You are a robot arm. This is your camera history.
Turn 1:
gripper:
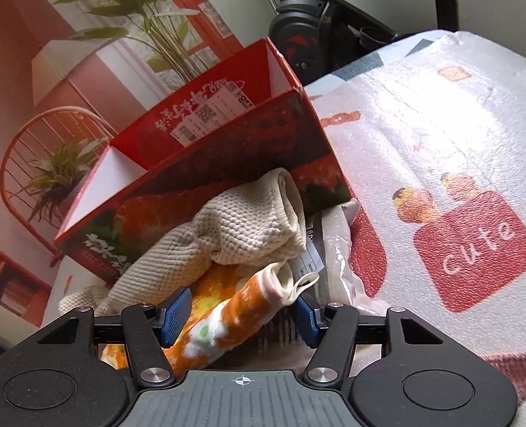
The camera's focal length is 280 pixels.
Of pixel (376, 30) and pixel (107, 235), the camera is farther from pixel (376, 30).
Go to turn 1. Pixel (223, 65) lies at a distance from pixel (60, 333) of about 381 mm.
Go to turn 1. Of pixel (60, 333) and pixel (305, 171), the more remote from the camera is pixel (305, 171).
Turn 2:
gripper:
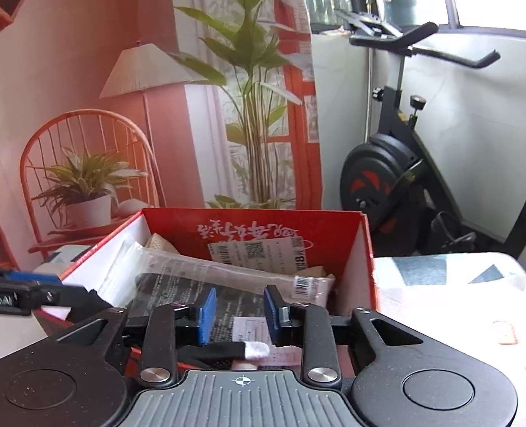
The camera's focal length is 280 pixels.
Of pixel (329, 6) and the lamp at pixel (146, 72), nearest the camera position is the lamp at pixel (146, 72).
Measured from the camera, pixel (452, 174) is 962 mm away.
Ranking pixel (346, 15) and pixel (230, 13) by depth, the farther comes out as pixel (346, 15).
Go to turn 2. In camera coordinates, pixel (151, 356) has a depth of 62 mm.
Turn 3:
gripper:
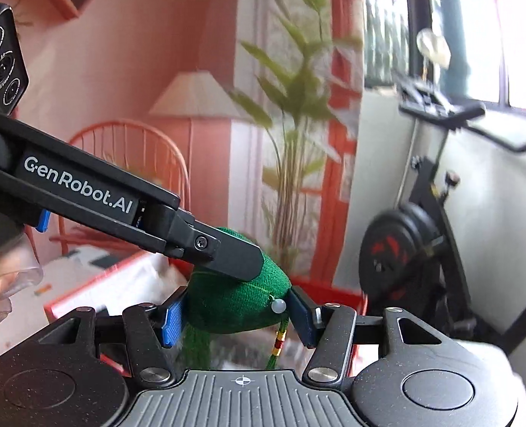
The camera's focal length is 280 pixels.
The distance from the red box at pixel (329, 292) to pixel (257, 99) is 583 mm.
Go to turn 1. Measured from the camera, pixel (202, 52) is 791 mm away.
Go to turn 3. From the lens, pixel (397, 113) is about 1184 mm away.
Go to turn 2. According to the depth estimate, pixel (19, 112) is 522 mm from the camera.
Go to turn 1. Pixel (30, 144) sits 596 mm from the camera.
